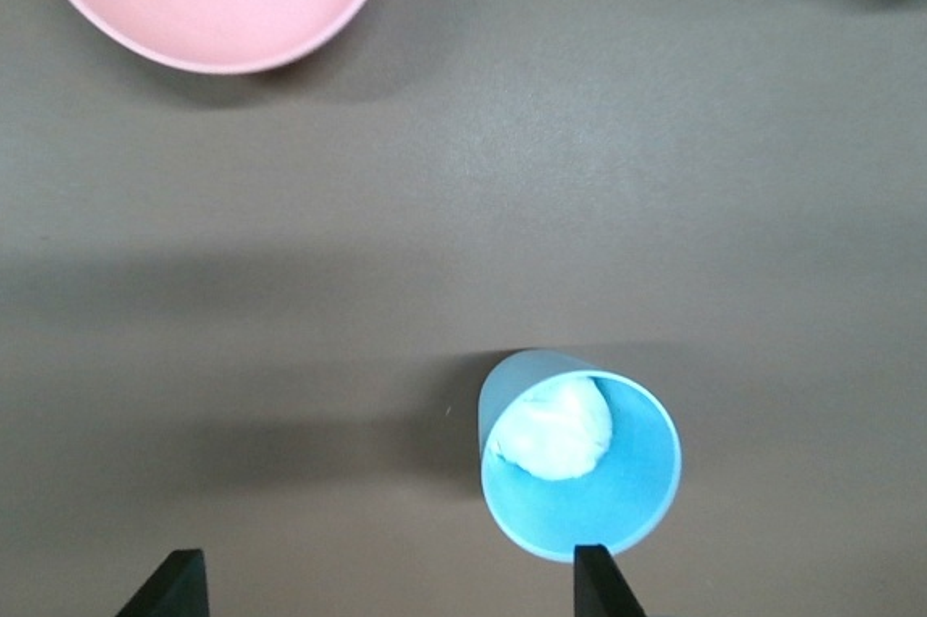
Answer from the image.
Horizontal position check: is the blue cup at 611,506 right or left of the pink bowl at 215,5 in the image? right
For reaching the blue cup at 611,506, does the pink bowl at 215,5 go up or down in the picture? down
